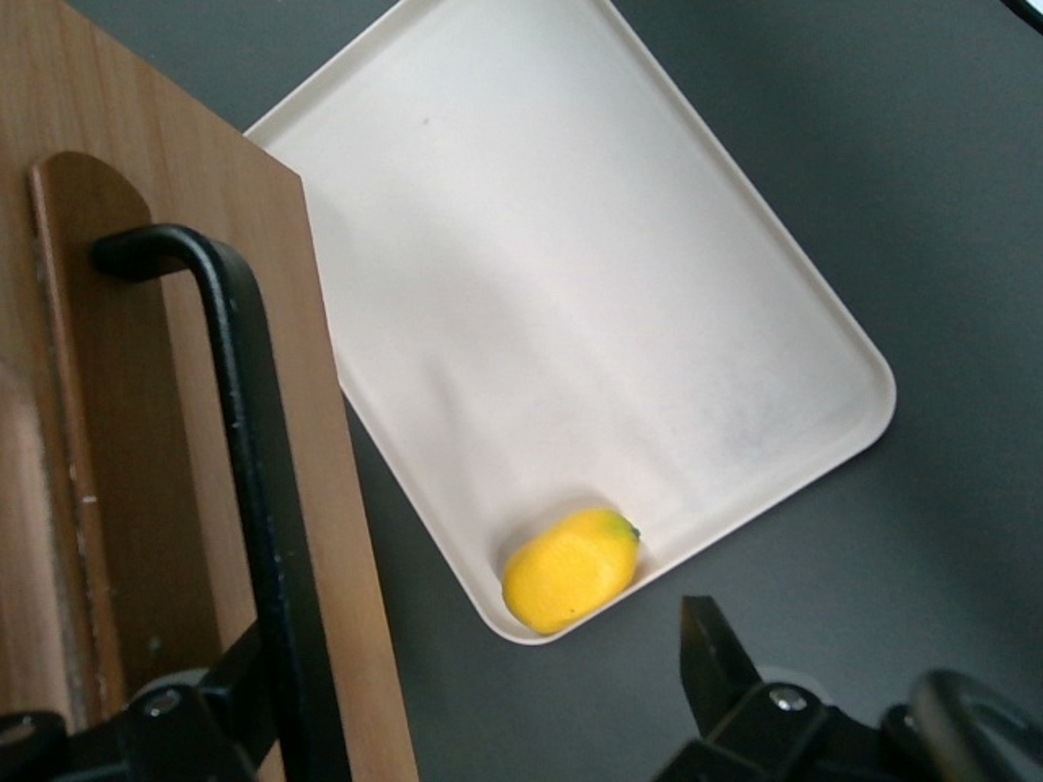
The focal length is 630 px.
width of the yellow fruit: 5 centimetres.
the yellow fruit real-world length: 8 centimetres.
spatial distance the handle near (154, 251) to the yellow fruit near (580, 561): 26 centimetres.
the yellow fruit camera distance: 33 centimetres.
